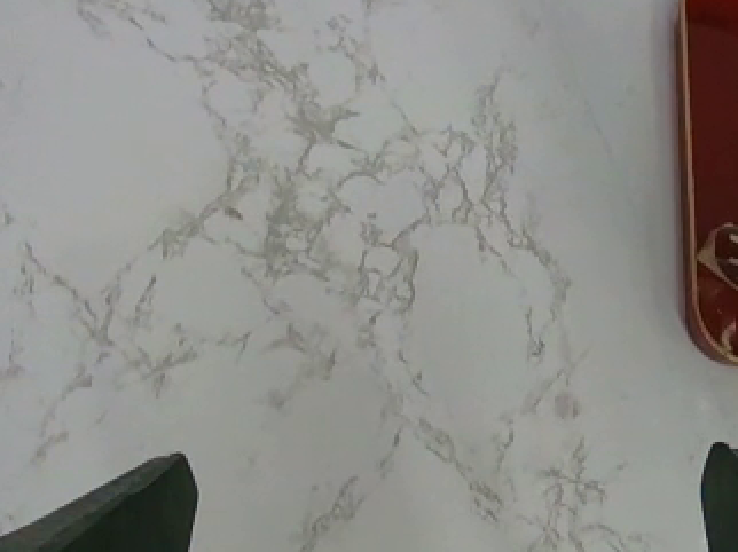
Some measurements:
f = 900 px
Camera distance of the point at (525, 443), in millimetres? roughly 400 millimetres
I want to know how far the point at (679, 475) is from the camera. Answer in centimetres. roughly 40.9 centimetres
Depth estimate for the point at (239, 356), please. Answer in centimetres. roughly 39.0 centimetres
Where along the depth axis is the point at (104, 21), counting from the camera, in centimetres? roughly 44.3 centimetres
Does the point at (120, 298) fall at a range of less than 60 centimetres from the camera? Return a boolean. true
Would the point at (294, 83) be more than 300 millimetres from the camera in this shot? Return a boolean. true
